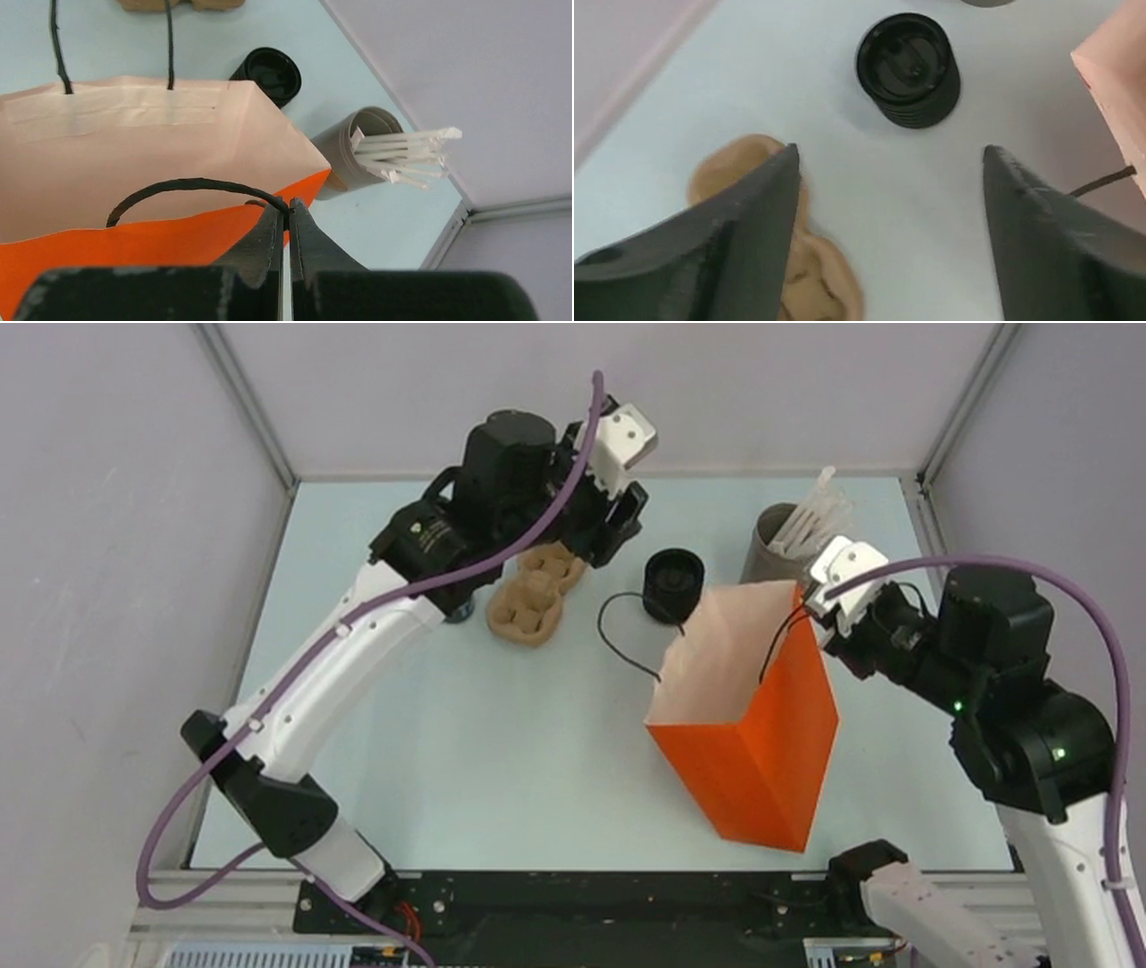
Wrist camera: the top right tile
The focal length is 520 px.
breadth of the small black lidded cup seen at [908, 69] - 8.7 centimeters
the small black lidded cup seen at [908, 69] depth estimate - 48.0 centimeters
